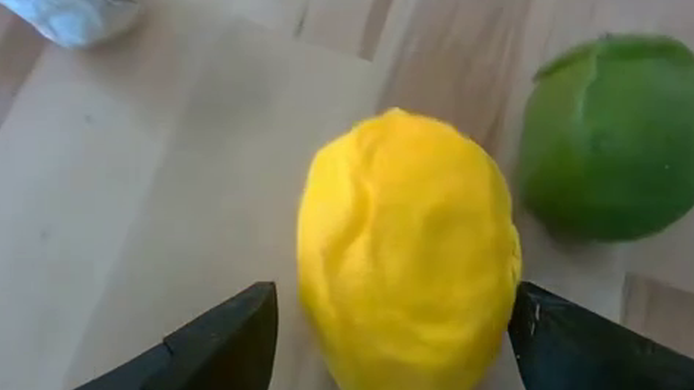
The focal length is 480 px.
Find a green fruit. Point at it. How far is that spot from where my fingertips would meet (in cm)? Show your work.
Where the fingertips would meet: at (399, 307), depth ≈ 11.0 cm
Green fruit: at (616, 137), depth ≈ 10.4 cm
Forward = object depth - fingertip depth = 10.4 - 11.0 = -0.6 cm
Right of the fingertips ≈ 4.8 cm
Down from the fingertips ≈ -3.8 cm
Distance = √(forward² + right² + down²) = √((-0.6)² + 4.8² + (-3.8)²) = 6.2 cm
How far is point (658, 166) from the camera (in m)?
0.105
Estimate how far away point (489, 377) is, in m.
0.124
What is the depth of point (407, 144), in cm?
9.6
